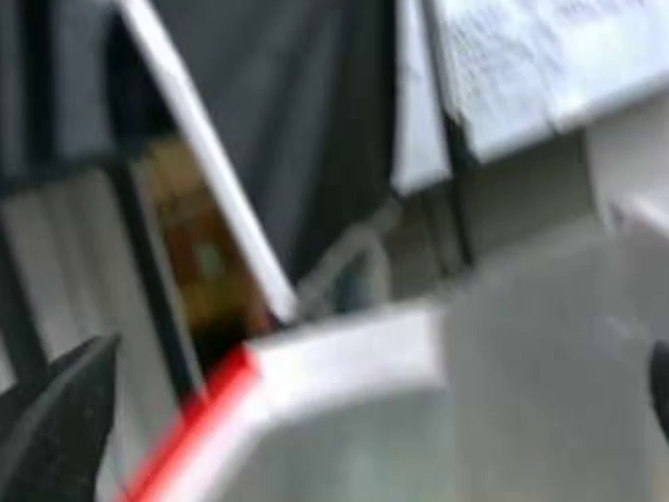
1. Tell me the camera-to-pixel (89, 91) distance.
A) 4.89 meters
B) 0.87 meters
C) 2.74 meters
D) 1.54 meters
B)
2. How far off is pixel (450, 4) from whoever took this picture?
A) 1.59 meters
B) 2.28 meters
B)
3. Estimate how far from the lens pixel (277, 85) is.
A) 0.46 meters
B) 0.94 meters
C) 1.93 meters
B)
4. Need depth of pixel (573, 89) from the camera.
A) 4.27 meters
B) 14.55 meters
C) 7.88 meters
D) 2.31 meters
D)
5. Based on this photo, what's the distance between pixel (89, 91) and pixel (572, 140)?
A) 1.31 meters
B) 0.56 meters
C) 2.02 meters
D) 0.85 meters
C)
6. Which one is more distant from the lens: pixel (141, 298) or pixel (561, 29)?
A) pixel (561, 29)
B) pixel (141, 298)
A)
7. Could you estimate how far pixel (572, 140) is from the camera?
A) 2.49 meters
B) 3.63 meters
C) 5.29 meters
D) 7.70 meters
A)
